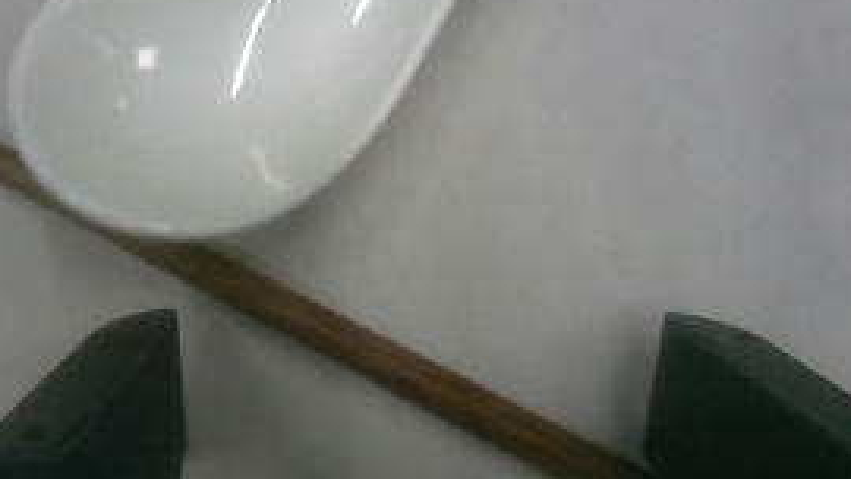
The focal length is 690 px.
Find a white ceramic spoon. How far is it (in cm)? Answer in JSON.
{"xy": [222, 55], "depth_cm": 9.3}
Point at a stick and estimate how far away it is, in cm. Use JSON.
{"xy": [420, 379], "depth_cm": 10.4}
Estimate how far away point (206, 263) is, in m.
0.105
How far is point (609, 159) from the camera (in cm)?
10.6
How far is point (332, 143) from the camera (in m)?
0.092
